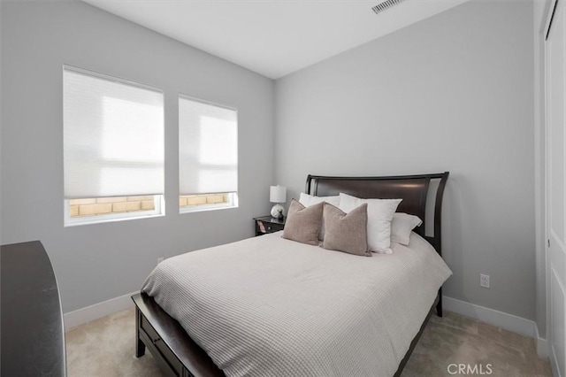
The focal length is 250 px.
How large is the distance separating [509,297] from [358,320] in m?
1.86

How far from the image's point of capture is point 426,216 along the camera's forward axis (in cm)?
249

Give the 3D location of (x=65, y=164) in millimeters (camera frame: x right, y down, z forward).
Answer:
(-1889, -211, 2199)

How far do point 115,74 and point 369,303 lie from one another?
9.48 ft

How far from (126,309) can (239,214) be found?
1645 millimetres

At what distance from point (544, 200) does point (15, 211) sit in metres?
3.96

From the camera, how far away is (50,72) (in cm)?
211

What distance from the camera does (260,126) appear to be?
3840mm

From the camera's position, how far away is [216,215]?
3326mm

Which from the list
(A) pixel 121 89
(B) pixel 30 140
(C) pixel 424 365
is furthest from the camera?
(A) pixel 121 89

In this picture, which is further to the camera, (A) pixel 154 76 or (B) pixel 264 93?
(B) pixel 264 93

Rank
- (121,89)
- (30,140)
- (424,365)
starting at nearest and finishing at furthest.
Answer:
(424,365) → (30,140) → (121,89)

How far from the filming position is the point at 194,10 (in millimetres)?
2350

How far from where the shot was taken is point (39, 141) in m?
2.07

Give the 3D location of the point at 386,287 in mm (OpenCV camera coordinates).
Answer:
(590, 565, 1454)

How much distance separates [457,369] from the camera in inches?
65.4

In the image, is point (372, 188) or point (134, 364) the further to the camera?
point (372, 188)

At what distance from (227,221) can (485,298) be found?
9.37 ft

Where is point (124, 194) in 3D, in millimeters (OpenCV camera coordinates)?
(-1589, 58, 2541)

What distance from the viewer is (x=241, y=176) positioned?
3609mm

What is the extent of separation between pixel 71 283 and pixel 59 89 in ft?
5.47

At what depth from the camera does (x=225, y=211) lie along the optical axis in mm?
3420

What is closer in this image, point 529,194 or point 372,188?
point 529,194
